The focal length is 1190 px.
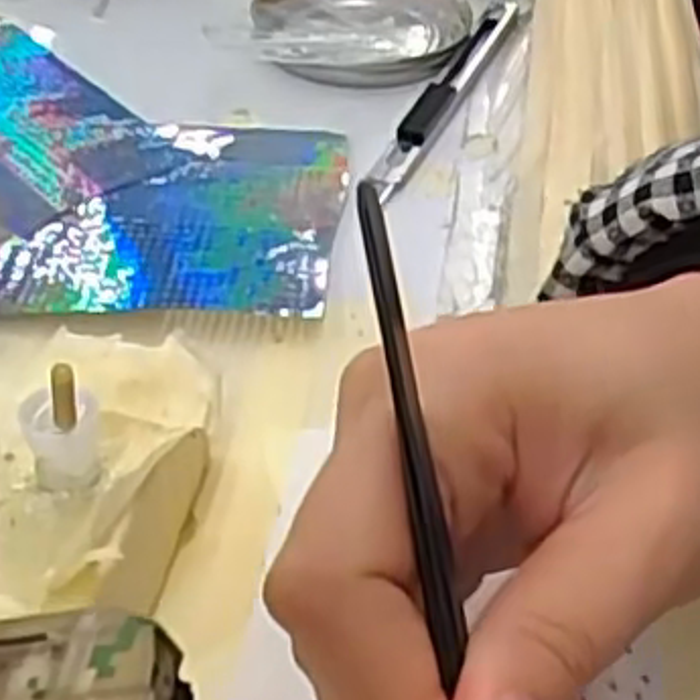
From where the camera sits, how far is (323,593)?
0.164m

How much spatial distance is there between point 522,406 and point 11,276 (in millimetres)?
189

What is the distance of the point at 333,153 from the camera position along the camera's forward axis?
39.0cm

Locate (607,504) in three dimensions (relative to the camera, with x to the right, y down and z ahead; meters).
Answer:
(0.041, 0.025, 0.189)

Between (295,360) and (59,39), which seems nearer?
(295,360)

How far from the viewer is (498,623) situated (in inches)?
6.75

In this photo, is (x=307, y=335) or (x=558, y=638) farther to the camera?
(x=307, y=335)

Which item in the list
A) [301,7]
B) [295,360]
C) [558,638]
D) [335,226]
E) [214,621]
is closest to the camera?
[558,638]

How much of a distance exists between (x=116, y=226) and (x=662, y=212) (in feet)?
0.538

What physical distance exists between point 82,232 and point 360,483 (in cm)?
19.3

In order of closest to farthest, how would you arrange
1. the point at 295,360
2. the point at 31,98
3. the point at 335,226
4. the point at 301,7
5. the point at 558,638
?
the point at 558,638
the point at 295,360
the point at 335,226
the point at 31,98
the point at 301,7

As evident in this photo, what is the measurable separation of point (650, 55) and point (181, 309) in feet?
0.698

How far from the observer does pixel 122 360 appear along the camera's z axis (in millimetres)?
262

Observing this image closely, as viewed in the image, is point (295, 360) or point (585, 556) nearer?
point (585, 556)

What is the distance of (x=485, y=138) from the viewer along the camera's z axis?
1.295ft

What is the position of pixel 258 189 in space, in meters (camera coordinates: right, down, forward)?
(-0.027, -0.048, 0.365)

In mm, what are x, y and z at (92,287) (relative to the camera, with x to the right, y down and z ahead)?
(-68, -17, 325)

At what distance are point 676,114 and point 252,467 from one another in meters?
0.208

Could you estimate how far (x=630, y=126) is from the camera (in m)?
0.391

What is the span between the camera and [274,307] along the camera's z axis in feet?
1.045

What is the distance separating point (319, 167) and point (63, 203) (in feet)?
0.259

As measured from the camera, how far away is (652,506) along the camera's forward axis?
0.618 feet

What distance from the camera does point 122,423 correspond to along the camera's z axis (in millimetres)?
248
